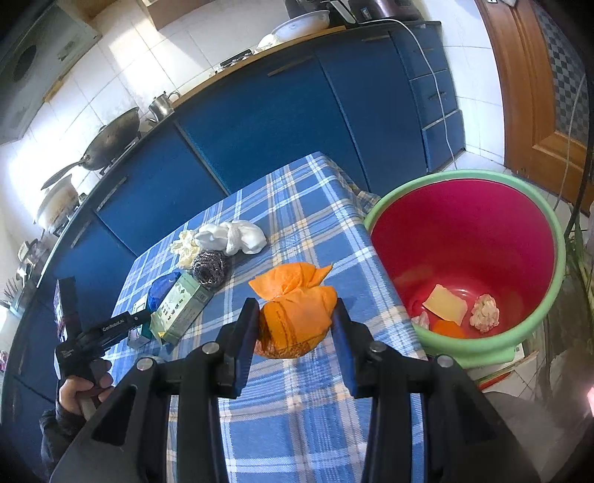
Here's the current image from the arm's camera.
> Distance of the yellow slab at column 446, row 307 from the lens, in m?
0.344
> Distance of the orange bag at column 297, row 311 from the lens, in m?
0.108
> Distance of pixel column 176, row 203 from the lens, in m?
0.620
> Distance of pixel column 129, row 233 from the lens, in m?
0.595
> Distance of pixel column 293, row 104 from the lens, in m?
0.596
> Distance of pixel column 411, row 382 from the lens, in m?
0.061
